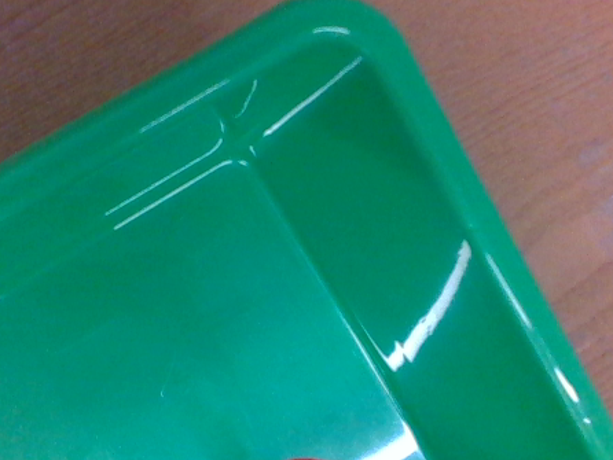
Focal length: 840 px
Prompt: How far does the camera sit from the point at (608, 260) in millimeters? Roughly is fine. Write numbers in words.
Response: Two hundred seventy-five millimetres.

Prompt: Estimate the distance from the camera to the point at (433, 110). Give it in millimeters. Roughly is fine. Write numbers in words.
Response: One hundred sixty-three millimetres.

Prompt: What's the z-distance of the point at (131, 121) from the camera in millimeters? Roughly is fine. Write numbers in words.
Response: One hundred forty-nine millimetres.

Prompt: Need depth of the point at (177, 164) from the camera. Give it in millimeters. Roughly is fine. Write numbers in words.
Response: Two hundred thirty millimetres.

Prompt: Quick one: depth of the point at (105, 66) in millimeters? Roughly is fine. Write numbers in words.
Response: Two hundred twenty-nine millimetres.

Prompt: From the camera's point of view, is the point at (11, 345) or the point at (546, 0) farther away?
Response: The point at (546, 0).

